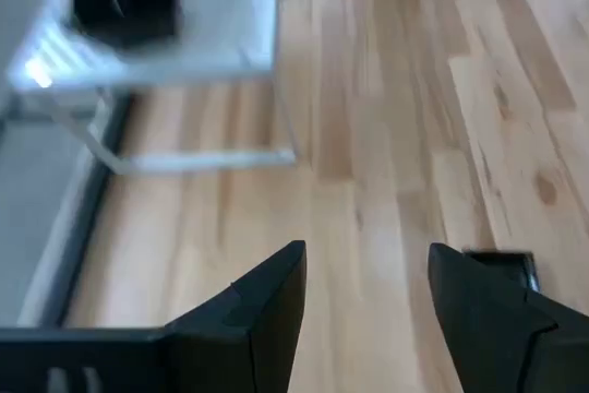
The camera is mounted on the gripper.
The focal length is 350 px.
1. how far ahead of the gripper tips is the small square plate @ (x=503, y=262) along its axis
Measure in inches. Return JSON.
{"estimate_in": 7.3}
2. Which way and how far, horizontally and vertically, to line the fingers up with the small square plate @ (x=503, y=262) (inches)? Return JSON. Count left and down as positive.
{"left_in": -5.4, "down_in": 4.2}
